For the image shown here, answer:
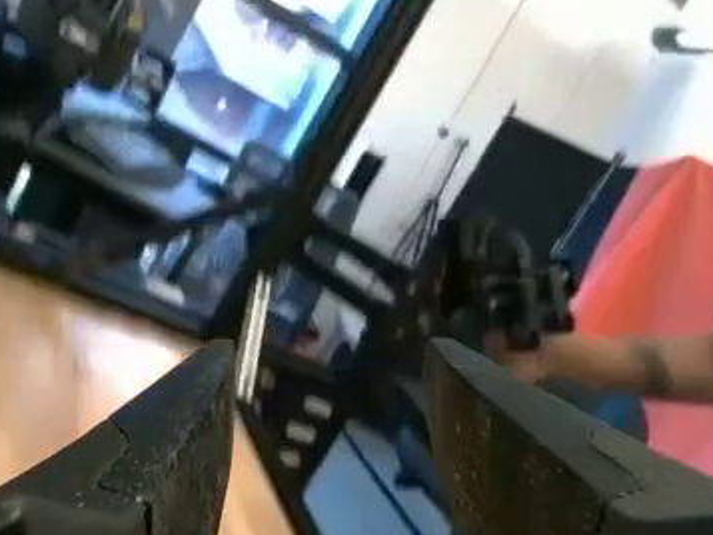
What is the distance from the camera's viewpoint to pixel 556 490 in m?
0.07

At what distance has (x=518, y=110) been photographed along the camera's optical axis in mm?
4100

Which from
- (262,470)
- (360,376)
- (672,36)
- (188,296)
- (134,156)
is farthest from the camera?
(672,36)

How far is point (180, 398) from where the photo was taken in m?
0.08

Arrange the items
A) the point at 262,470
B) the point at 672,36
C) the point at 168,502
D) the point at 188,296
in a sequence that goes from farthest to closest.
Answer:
1. the point at 672,36
2. the point at 188,296
3. the point at 262,470
4. the point at 168,502

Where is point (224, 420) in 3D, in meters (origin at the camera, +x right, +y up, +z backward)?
(-0.018, -0.021, -0.088)

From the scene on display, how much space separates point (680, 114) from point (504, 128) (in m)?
0.93

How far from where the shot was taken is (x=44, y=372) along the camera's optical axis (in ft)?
1.73

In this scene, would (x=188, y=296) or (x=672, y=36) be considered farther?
(x=672, y=36)

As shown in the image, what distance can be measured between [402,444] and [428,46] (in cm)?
302.1

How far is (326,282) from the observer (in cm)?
91.6

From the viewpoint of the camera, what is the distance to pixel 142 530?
5.4 centimetres

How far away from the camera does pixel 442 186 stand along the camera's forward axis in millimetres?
4127

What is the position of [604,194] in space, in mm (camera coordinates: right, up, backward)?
(1229, 370, -3441)

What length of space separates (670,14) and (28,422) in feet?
14.62

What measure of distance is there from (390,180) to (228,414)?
403.3 cm

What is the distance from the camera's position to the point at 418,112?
4023 millimetres

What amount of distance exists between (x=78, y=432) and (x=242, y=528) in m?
0.15

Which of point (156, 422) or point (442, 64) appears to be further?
point (442, 64)

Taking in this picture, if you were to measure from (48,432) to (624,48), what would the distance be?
168.78 inches

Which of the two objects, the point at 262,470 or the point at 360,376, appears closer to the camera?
the point at 262,470

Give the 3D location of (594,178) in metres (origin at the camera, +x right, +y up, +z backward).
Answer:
(1.201, 0.459, -3.496)

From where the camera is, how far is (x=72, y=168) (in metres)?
1.07
